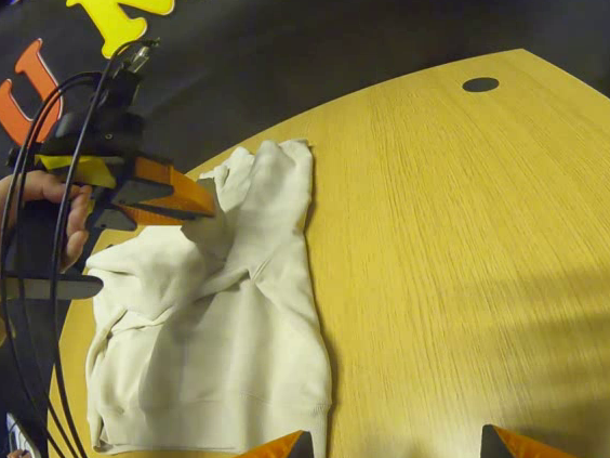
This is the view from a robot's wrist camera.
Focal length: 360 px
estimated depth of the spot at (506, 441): 0.096 m
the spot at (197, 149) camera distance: 0.733 m
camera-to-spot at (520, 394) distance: 0.157 m
